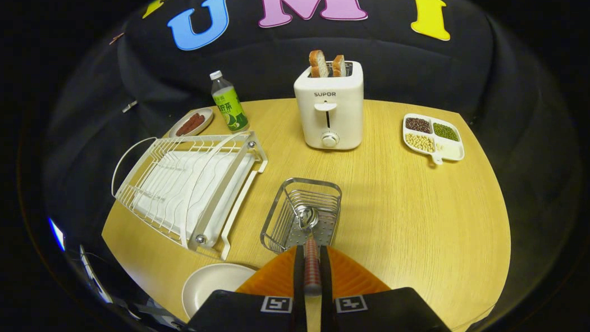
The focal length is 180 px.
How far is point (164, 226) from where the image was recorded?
0.291 meters

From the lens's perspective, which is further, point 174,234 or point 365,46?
point 365,46

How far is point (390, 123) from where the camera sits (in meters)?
0.396

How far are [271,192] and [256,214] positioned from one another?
0.052 metres

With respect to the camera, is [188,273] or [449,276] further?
[188,273]

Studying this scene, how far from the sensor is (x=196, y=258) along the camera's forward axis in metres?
0.245

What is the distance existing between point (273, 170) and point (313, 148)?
99mm

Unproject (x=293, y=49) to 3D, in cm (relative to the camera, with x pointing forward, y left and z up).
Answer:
(48.6, 1.6, 43.9)

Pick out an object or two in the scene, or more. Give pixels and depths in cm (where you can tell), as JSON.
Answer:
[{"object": "dish rack", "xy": [191, 188]}, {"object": "plate", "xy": [207, 280], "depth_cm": 20.2}, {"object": "spoon", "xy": [312, 273], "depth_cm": 9.8}, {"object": "table", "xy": [427, 219], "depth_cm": 21.6}, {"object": "basket", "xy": [303, 213], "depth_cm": 26.6}, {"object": "toaster", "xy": [329, 107], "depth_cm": 26.8}]

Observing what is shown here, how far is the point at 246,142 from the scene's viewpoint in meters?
0.314

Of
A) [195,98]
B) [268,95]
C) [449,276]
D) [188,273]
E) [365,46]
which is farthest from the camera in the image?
[195,98]

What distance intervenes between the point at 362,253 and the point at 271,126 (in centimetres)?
39.6

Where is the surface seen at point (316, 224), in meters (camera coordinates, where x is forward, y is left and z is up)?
(0.256, -0.030, -0.098)

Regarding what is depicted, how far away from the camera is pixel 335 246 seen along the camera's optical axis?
22.4 cm

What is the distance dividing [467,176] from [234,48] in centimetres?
79.5

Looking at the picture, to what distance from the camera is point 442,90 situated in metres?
0.466

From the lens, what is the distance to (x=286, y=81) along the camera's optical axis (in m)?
0.596

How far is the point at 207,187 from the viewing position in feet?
1.146
